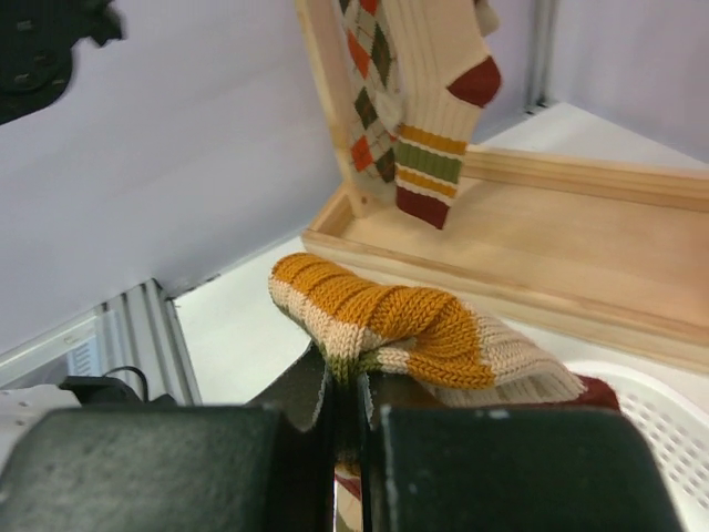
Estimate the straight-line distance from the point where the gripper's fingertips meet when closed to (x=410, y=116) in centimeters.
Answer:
34.6

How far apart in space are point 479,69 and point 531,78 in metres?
0.44

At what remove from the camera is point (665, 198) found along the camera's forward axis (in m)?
0.52

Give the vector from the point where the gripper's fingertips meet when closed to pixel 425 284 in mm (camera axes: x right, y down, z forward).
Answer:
(87, -1, 351)

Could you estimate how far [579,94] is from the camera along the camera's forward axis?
28.00 inches

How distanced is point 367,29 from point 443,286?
276mm

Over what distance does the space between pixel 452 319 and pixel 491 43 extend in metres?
0.72

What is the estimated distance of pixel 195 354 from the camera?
21.07 inches

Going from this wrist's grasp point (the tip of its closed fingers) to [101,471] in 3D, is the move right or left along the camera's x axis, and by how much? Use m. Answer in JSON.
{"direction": "left", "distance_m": 0.016}

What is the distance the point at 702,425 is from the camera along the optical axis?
0.29m

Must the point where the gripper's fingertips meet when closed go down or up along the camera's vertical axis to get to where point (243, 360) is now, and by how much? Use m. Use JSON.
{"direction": "down", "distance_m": 0.090}

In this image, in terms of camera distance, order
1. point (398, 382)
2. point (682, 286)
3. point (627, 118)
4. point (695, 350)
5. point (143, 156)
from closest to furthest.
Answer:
point (398, 382), point (695, 350), point (682, 286), point (143, 156), point (627, 118)

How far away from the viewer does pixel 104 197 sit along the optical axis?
543mm

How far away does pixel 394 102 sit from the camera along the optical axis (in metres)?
0.44

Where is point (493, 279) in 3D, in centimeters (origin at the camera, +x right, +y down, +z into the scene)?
(14.7, 1.3, 45.1)

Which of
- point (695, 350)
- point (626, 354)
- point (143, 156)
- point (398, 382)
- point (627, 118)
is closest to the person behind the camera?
point (398, 382)

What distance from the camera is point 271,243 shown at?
697 mm

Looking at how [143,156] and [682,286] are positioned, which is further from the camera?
[143,156]

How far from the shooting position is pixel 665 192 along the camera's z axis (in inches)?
20.17

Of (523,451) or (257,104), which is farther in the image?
(257,104)

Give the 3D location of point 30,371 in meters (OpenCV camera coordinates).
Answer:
(-0.427, 0.139, 0.568)

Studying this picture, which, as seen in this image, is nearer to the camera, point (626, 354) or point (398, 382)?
point (398, 382)

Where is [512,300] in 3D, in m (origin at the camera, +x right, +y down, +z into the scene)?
(0.165, 0.035, 0.447)

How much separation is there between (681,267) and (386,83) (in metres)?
0.38

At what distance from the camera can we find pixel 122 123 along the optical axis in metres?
0.50

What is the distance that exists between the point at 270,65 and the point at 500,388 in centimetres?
54.6

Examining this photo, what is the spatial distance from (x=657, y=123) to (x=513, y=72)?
0.792 ft
